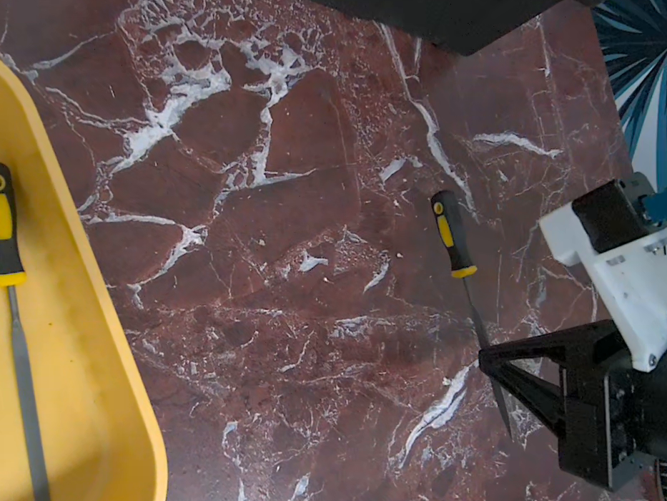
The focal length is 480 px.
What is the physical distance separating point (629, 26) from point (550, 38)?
5.68 inches

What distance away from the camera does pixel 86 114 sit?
0.889ft

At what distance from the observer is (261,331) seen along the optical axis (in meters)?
0.319

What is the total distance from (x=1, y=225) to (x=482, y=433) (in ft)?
1.264

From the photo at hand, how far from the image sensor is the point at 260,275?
327mm

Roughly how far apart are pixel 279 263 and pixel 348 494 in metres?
0.157

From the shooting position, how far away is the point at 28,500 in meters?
0.214

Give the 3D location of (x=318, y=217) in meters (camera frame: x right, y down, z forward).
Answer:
(-0.015, -0.022, 0.365)

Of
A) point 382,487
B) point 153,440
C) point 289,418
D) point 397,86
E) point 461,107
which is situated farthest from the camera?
point 461,107

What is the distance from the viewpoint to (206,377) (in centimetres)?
29.0

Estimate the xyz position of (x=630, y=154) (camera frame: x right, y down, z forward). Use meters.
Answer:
(0.349, -0.108, 0.699)

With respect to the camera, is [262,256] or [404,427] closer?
[262,256]

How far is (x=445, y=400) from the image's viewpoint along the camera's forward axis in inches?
16.08

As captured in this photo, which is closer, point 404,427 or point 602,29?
point 404,427

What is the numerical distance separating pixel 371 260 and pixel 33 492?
0.271 meters

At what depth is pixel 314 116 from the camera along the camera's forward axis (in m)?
0.379

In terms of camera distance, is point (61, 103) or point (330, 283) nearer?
point (61, 103)

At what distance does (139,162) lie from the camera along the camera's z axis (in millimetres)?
287

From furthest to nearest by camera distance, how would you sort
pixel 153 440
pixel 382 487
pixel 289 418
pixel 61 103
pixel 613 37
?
pixel 613 37 > pixel 382 487 > pixel 289 418 > pixel 61 103 > pixel 153 440

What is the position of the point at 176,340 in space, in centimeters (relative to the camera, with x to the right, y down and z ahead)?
(-9.7, 5.2, 28.2)

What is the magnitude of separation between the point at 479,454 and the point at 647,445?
0.474ft

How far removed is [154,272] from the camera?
28.1 cm

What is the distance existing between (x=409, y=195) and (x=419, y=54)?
0.127 meters
